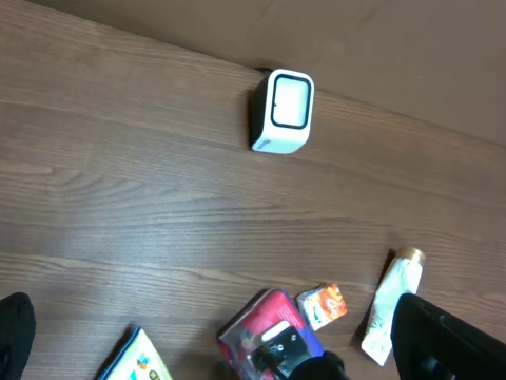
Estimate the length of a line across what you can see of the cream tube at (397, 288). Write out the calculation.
Actual size ~ 21.5 cm
Edges: (368, 354), (415, 249)
Size in the image = sqrt((415 - 368)**2 + (354 - 249)**2) = 115 px
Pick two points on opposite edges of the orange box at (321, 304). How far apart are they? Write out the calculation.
Actual size ~ 5.5 cm
Edges: (314, 289), (330, 321)
Size in the image = sqrt((330 - 314)**2 + (321 - 289)**2) = 36 px
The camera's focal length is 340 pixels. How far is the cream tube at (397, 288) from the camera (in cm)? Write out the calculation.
Depth = focal length * actual size / size in the image = 340 * 21.5 / 115 = 63.6 cm
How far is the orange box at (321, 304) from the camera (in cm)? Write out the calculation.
Depth = focal length * actual size / size in the image = 340 * 5.5 / 36 = 51.9 cm
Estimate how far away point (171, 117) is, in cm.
56.7
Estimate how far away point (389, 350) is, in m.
0.607
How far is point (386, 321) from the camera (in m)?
0.610
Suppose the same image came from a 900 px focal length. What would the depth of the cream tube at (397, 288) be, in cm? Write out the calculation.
Depth = focal length * actual size / size in the image = 900 * 21.5 / 115 = 168.3 cm
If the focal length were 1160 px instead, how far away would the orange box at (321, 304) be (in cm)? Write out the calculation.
Depth = focal length * actual size / size in the image = 1160 * 5.5 / 36 = 177.2 cm
